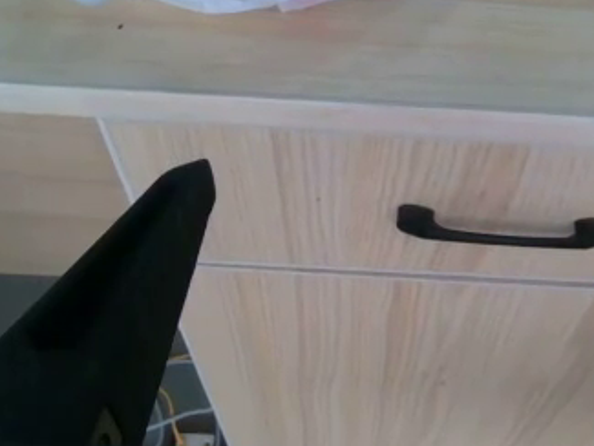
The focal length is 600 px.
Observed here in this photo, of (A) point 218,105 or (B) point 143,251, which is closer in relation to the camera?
(B) point 143,251

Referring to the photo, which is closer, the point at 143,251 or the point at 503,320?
the point at 143,251

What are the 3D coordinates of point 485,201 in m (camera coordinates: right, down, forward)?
(0.108, -0.011, 0.335)

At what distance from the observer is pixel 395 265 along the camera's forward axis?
1.298ft

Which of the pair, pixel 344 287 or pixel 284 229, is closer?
pixel 284 229

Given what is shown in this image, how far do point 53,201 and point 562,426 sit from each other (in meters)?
0.923

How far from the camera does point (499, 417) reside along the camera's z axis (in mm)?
576

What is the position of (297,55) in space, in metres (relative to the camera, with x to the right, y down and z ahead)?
(0.001, -0.088, 0.320)

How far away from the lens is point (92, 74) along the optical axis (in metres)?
0.317

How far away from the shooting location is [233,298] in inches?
17.65

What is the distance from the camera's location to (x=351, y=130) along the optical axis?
302 millimetres

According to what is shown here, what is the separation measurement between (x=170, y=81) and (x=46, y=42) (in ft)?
0.248

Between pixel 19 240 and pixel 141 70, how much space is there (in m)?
1.039

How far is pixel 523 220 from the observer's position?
34.5cm

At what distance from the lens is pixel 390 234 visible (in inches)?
14.60

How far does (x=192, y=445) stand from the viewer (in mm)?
1137

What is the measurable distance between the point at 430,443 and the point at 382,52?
47.0 centimetres
